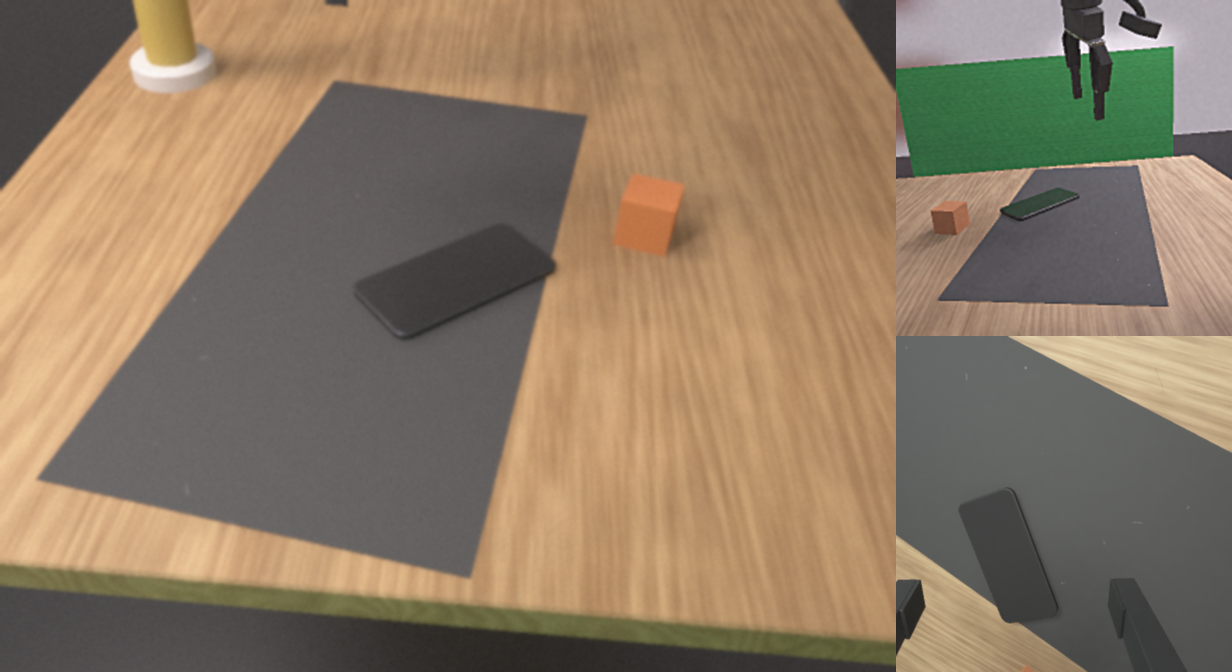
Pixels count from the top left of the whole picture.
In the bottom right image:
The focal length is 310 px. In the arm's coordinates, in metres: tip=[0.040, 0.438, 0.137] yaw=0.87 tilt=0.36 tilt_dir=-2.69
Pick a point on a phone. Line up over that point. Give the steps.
Phone: pixel (1008, 556)
Going straight down, the gripper lands at: (1089, 498)
Offset right in the image ≈ -0.091 m
Offset up in the image ≈ -0.073 m
Image right, in the arm's axes = (cos(yaw), sin(yaw)) = (cos(0.87), sin(0.87)) = (0.645, 0.764)
Image up, in the arm's axes = (-sin(yaw), cos(yaw)) = (-0.764, 0.645)
Move = offset right × image right + offset up × image up = -0.091 × (0.645, 0.764) + (-0.073) × (-0.764, 0.645) = (-0.003, -0.117) m
Goal = tip + move = (0.040, 0.438) + (-0.003, -0.117) = (0.037, 0.321) m
Distance to move = √((-0.003)² + (-0.117)²) = 0.117 m
Already lined up (within 0.02 m)? 0.117 ≥ 0.02, so no
